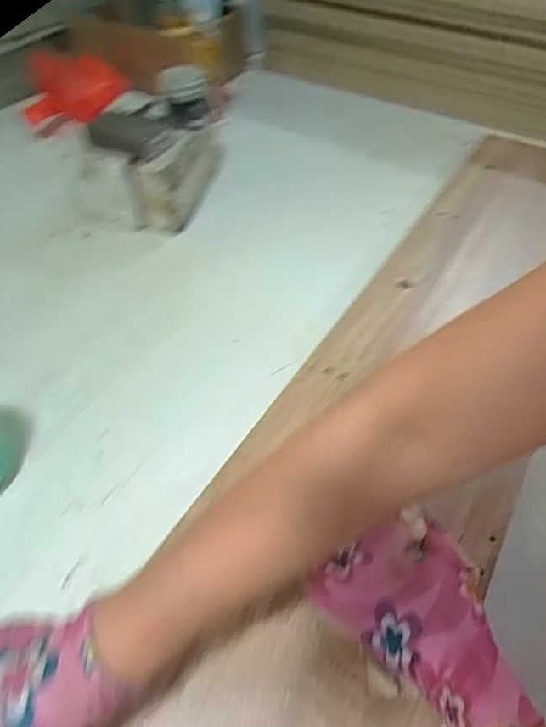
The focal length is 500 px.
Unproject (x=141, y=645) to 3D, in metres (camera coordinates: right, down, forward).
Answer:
(-0.067, 0.144, 0.255)

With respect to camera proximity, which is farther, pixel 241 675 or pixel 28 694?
pixel 241 675

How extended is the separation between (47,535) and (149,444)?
0.120m

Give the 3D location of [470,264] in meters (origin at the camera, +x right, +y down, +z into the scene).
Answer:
(0.260, -0.131, 0.656)

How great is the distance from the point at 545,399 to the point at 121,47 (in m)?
1.202

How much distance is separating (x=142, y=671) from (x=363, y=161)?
0.898 meters

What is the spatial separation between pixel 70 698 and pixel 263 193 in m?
0.789

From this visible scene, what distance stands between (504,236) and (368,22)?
2.019 ft

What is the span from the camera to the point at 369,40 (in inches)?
41.30

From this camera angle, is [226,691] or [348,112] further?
[348,112]

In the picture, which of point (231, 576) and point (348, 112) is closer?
point (231, 576)

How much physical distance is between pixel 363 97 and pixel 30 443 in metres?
1.038

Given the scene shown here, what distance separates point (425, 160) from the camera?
3.092 ft

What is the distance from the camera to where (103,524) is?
44.1 centimetres

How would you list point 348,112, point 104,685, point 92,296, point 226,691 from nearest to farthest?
point 104,685 → point 226,691 → point 92,296 → point 348,112

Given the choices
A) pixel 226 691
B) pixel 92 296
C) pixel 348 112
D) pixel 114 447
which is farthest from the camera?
pixel 348 112

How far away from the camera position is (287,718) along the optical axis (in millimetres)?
325

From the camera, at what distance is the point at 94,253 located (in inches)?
28.24

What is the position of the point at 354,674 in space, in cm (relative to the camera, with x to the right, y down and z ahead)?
(5.6, 21.4, 34.1)

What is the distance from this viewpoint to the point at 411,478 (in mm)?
271

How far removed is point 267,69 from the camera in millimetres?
1225

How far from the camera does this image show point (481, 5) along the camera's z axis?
3.132ft

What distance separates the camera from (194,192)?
0.762m
